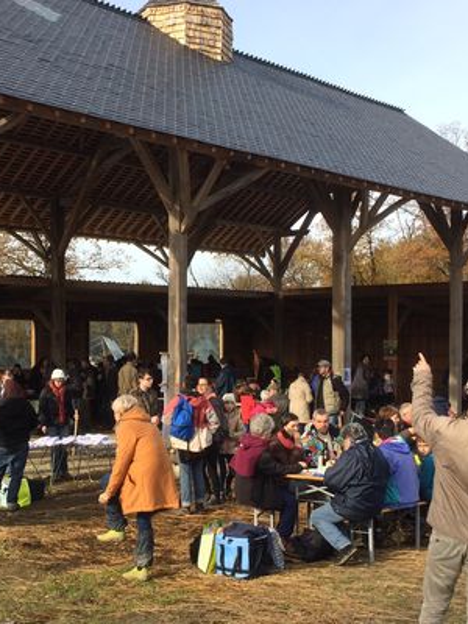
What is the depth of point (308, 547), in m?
6.773
